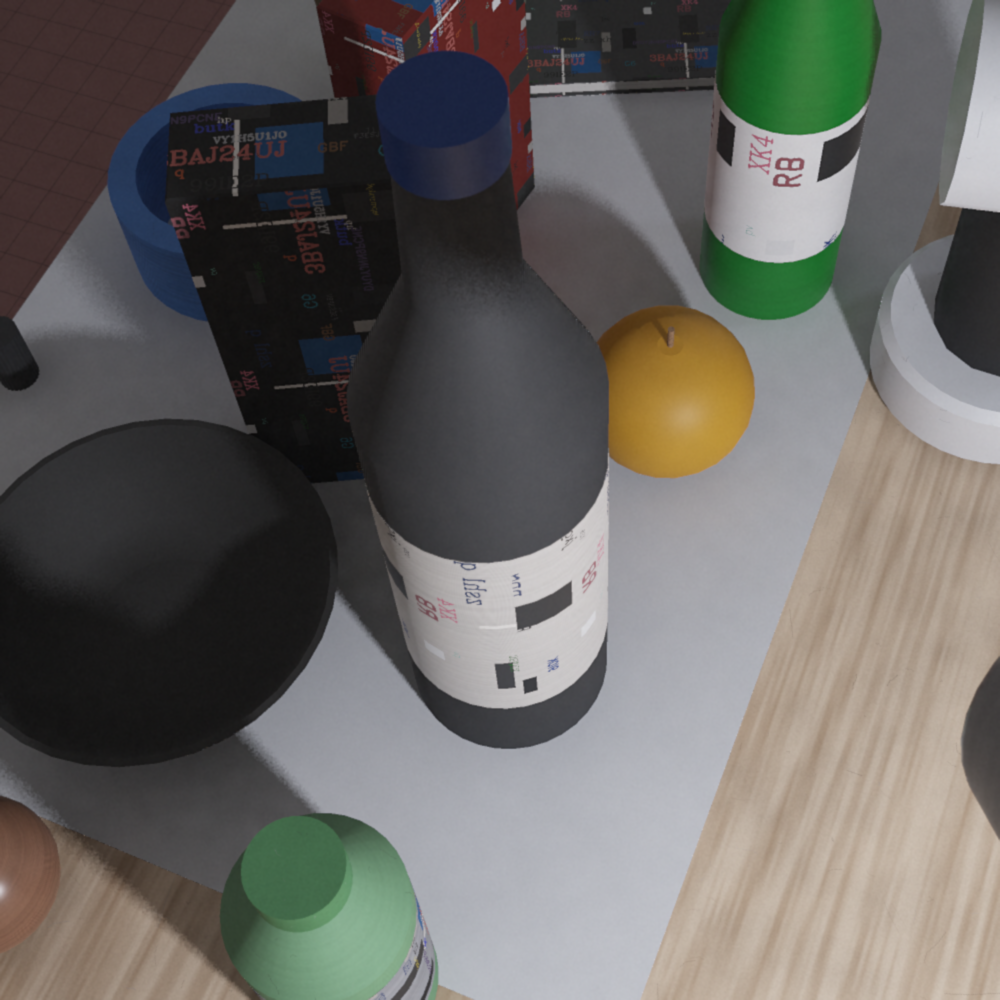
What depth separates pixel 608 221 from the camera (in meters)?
0.717

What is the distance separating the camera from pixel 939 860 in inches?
21.99

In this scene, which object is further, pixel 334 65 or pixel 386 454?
pixel 334 65

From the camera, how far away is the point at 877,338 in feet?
2.120

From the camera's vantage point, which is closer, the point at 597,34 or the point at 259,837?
the point at 259,837

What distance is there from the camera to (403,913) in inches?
18.35

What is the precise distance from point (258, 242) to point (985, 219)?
261 millimetres

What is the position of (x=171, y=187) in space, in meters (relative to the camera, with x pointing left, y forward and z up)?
(0.106, 0.501, 0.101)

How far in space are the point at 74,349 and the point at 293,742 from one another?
221 mm

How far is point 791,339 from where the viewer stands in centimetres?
67.7

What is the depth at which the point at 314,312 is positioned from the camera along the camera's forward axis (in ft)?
1.815

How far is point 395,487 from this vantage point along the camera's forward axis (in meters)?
0.437

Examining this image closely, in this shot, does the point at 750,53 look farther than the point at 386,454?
Yes

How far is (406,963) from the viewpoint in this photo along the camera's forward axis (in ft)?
1.569

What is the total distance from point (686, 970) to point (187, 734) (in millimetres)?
202

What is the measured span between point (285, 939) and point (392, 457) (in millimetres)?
143

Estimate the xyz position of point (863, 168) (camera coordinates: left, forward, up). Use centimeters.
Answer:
(-17.0, 72.4, 15.5)
